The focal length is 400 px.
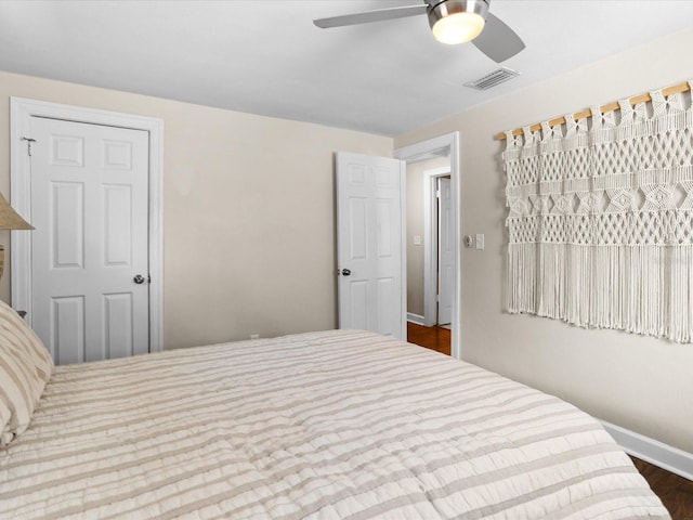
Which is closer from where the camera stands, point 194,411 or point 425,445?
point 425,445

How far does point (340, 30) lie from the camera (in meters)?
2.04

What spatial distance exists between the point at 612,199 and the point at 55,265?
3540 mm

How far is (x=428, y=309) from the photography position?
5.49 metres

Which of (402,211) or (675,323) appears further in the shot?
(402,211)

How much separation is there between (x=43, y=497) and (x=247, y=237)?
8.69 ft

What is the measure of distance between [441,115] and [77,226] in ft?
9.60

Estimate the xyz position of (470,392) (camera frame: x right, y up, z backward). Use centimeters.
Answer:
(43, -46, -137)

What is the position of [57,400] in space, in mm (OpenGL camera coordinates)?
(-937, -455, -1295)

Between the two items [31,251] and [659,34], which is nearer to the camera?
[659,34]

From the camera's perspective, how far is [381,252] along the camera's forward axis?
3.91m

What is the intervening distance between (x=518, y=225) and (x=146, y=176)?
274 cm

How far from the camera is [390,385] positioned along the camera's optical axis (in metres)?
1.46

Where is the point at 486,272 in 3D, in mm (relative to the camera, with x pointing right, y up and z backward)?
(1110, -99, -3156)

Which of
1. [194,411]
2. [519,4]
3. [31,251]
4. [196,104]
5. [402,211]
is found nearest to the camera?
[194,411]

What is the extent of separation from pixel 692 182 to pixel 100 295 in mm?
3634

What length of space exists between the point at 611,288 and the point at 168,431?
242 cm

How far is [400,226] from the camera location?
4.02 m

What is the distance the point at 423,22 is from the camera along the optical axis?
1947 mm

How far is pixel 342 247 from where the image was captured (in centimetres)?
368

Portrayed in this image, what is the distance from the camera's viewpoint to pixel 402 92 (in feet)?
9.46

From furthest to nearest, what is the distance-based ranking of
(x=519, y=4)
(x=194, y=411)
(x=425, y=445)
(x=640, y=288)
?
(x=640, y=288)
(x=519, y=4)
(x=194, y=411)
(x=425, y=445)

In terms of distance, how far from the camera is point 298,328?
359 cm
